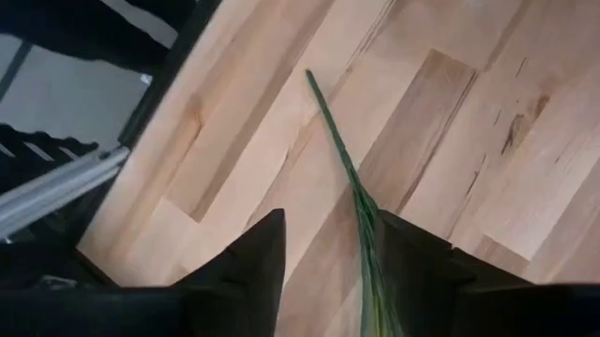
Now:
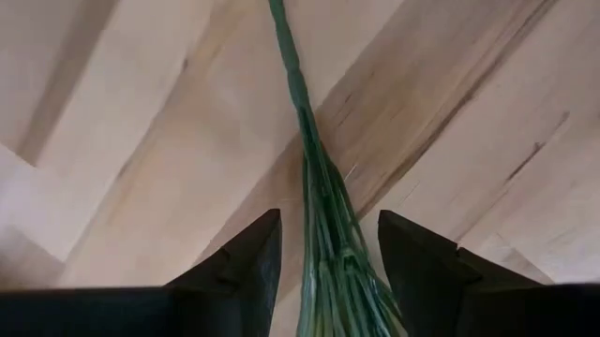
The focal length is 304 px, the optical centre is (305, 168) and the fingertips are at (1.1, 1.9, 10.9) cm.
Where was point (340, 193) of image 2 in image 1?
[371, 211]
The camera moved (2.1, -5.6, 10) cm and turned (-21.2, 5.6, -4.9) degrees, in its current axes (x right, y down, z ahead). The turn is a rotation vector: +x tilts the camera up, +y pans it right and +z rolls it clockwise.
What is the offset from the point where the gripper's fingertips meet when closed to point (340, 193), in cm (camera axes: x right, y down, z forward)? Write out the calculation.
Same point in image 1: (371, 211)
Lens distortion: small
With the camera's turn undone = (371, 211) rotated by (21.2, -5.6, 4.9) degrees = (342, 102)
Shift in y = 102 − 193 = -91 px
Pixels from centre = 102 − 168 = -66 px
Depth = (focal length × move down − pixels from centre × move ahead) / shift = (304 × (-5.6) − (-66) × 10) / (-91) = (-1702.4 − (-660)) / (-91) = -1042.4 / (-91) = 11.5 cm
Right of the camera = (x − centre x) × depth / focal length = (340 − 305) × 11.5 / 304 = 1.3 cm
Down from the camera = (y − centre y) × depth / focal length = (193 − 168) × 11.5 / 304 = 0.9 cm
From the fingertips = (right, down, depth) − fingertips = (1.3, 0.9, 11.5) − (1.1, 1.9, 10.9) = (0.2, -1.0, 0.6) cm
Between the fingers? maybe
